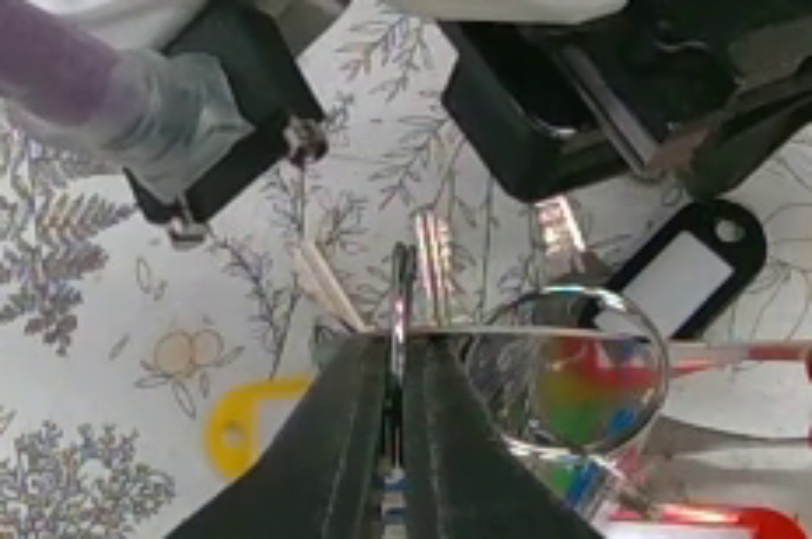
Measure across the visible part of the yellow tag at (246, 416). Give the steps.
Physical span ≈ 2.2 cm
Edge pixels: (215, 461), (273, 378)
Span in pixels = sqrt((273 - 215)^2 + (461 - 378)^2) = 101 px
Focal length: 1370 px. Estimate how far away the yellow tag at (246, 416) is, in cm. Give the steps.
Distance = focal length * physical span / span in pixels = 1370 * 2.2 / 101 = 29.8 cm
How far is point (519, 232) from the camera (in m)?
0.305
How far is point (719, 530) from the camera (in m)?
0.259
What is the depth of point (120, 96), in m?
0.153
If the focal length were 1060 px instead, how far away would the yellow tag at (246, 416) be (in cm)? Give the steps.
Distance = focal length * physical span / span in pixels = 1060 * 2.2 / 101 = 23.1 cm
